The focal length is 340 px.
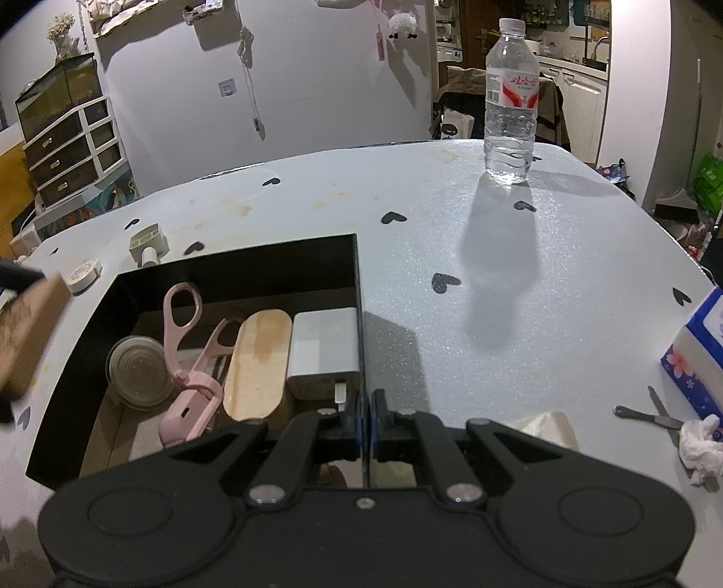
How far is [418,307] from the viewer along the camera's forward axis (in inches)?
10.03

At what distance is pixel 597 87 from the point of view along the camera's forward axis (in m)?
1.187

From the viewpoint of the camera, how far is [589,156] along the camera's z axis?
1462 millimetres

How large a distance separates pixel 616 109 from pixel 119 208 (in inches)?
80.16

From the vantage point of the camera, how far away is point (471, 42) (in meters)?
2.204

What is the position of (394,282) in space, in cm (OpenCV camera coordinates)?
(2.2, -2.5, 27.7)

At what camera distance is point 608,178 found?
4.127 ft

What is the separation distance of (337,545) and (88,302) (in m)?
0.440

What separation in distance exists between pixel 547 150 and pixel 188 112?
108.8cm

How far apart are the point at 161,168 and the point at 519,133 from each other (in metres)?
1.201

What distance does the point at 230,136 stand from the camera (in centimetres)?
96.8

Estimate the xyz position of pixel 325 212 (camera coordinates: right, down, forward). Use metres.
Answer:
(-0.050, -0.115, 0.373)

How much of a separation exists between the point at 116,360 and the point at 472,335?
253 mm

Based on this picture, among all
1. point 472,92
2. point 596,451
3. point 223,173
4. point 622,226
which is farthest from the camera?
point 472,92

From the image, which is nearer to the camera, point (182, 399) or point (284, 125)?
point (182, 399)

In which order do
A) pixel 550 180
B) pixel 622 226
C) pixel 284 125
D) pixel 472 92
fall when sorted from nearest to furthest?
pixel 622 226, pixel 550 180, pixel 472 92, pixel 284 125

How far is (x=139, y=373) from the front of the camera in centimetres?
19.3

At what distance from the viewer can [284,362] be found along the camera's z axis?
0.640 ft

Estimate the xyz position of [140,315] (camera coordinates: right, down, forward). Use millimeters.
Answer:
(-178, 2, 220)

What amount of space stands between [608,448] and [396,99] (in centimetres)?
110.9

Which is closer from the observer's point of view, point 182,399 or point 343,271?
point 182,399

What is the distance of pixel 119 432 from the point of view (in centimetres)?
18.7

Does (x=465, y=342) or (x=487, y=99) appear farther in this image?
(x=487, y=99)
